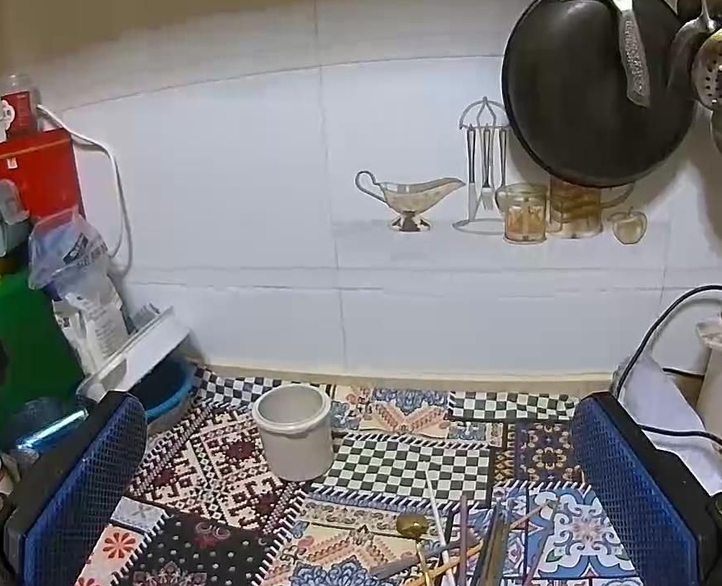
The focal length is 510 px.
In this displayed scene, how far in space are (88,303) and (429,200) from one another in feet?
1.515

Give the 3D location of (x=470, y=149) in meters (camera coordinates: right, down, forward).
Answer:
(0.132, -0.171, 0.581)

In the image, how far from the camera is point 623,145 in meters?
0.479

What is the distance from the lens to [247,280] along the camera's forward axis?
720 millimetres

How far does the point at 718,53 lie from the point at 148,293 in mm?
851

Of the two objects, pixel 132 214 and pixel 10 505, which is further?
pixel 132 214

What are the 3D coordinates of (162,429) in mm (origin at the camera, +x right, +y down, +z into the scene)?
(-288, 202, 683)

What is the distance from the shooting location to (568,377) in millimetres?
674

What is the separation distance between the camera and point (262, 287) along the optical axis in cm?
71.9

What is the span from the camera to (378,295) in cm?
68.7

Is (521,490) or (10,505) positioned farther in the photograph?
(521,490)

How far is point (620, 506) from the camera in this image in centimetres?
8.7

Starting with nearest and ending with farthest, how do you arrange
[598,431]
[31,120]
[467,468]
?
[598,431], [467,468], [31,120]

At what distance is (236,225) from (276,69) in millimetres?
223

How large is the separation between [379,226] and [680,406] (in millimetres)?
454

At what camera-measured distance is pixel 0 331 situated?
1.795 feet

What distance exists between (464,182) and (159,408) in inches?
19.74

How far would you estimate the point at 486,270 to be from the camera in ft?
2.098

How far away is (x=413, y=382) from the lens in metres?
0.717

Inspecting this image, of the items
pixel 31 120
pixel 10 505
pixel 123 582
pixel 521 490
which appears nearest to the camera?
pixel 10 505

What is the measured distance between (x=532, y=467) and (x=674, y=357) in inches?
10.75

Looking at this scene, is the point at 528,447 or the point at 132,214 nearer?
the point at 528,447

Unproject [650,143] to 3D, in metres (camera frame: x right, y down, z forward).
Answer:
(0.320, -0.160, 0.476)
